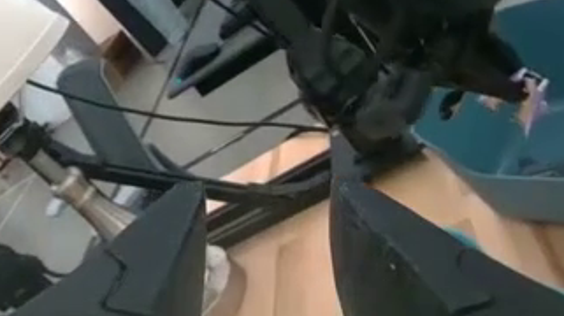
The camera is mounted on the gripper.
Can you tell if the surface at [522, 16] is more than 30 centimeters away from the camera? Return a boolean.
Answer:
True
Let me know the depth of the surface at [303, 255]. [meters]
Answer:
It's about 0.687 meters away.
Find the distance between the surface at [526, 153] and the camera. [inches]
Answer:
Looks like 23.1 inches.
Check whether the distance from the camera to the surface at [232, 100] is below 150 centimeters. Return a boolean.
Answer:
False
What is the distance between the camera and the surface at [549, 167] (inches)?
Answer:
Estimated at 21.5 inches.
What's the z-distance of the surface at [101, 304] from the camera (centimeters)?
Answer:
Roughly 5.9 centimeters.
